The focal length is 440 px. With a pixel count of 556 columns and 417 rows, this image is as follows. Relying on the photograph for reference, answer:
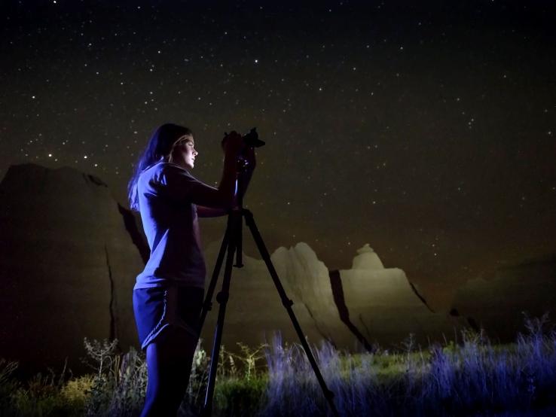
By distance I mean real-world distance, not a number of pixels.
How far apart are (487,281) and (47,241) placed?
27.1 meters

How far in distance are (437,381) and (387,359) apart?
1089 cm

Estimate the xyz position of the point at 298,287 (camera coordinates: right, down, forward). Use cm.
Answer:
(121, 461, 2556)

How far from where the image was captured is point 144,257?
1927 centimetres

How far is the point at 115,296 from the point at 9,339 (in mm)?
3935

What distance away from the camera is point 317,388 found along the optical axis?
4180 millimetres

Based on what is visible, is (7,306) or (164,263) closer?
(164,263)

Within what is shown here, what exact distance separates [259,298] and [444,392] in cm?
2015

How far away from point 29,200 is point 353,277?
20.4m

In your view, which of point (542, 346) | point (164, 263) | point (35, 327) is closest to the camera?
point (164, 263)

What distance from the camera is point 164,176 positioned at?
1758mm

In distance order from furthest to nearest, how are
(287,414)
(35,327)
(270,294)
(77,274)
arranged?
(270,294) → (77,274) → (35,327) → (287,414)

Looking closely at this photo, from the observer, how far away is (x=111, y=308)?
16.2 m

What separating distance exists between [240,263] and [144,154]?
0.78 metres

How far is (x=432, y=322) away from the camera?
27109 millimetres

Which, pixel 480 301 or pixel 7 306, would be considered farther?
pixel 480 301

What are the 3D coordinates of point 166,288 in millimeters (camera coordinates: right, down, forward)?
(-424, 306, 1666)

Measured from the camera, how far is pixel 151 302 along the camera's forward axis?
1.68 metres

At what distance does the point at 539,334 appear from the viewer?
16.7 feet

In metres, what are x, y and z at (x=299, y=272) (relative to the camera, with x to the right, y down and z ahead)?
(1.30, 3.84, 26.34)

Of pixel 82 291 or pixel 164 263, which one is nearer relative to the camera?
pixel 164 263

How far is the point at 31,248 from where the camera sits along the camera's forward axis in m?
15.8

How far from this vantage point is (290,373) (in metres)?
4.20
